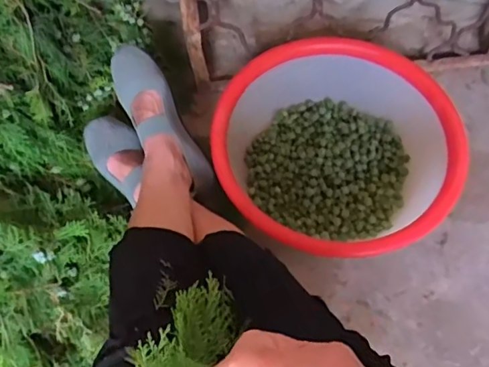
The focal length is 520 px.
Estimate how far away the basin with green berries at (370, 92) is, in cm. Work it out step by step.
Opposite edges: (210, 146), (468, 146)
Physical size: about 39.7 cm
Size in pixels = 468 - 210 = 258 px
Distance = focal length * physical size / size in pixels = 520 * 39.7 / 258 = 80.0 cm
